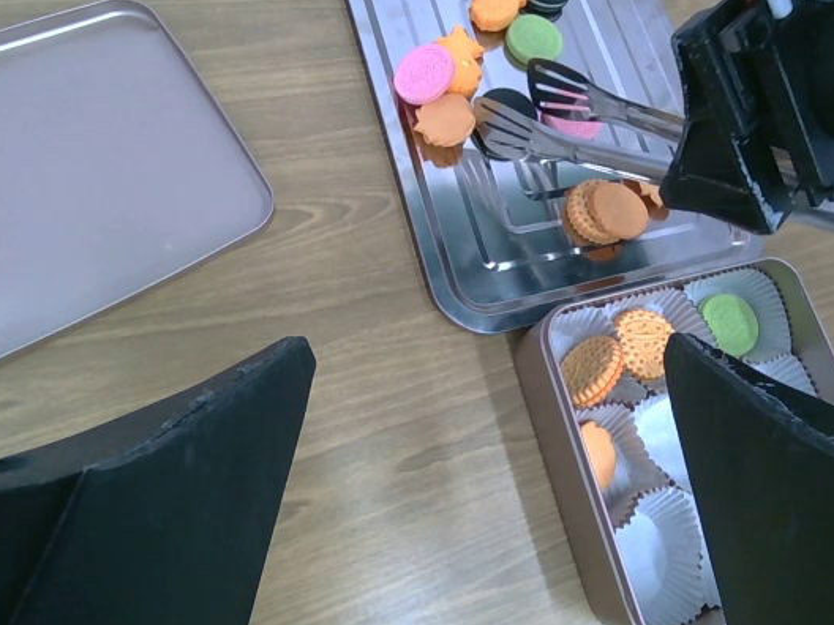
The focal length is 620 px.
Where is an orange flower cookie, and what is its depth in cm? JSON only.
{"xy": [499, 0], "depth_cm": 46.5}
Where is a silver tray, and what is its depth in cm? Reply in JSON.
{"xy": [499, 261], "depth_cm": 41.2}
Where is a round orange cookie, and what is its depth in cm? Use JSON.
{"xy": [594, 363], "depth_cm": 36.7}
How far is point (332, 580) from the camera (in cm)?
32.7
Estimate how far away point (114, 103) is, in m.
0.376
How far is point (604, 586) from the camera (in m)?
0.331
